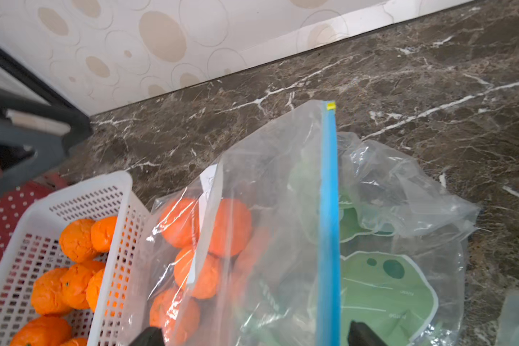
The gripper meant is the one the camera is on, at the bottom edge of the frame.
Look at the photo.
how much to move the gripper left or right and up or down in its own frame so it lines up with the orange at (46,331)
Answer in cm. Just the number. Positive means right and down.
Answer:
(-30.8, 23.0)
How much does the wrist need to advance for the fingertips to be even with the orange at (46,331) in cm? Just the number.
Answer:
16.9
